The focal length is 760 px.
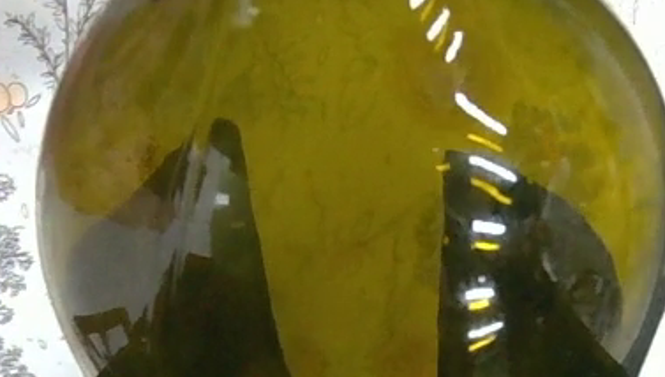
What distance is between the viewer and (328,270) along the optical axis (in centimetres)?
6.6

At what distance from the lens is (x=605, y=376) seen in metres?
0.079

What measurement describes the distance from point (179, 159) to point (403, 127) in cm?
2.1

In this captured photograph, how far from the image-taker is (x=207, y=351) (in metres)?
0.072

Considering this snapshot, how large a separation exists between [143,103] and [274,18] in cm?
1.6

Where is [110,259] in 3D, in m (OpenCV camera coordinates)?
(-0.022, 0.007, 0.077)

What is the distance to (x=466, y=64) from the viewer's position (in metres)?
0.066

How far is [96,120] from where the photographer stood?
77 millimetres

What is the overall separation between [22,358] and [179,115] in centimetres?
25.7

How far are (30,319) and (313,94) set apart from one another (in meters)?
0.259

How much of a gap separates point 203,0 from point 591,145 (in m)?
0.037

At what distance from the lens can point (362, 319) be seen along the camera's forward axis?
0.218 feet

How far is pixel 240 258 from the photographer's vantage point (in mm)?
68

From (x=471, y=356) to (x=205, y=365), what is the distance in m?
0.026

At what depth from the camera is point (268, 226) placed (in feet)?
0.218

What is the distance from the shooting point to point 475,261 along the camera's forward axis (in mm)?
66

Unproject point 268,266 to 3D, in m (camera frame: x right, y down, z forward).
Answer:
(-0.005, 0.007, 0.067)

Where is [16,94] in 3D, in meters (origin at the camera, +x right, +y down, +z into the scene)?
(-0.111, -0.033, 0.284)
